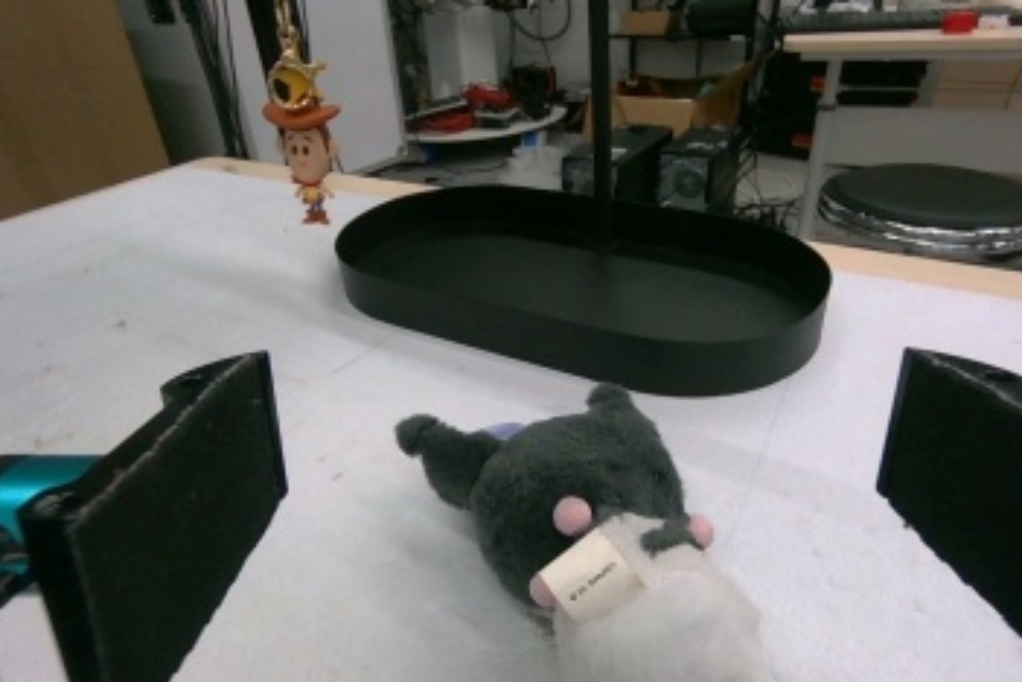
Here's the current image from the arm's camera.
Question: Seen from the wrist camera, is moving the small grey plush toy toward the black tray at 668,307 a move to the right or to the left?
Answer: Right

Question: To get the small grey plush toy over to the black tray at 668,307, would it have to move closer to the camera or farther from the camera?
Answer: Farther

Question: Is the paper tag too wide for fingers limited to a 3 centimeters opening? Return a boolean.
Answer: False

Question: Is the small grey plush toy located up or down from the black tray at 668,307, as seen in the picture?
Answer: Down

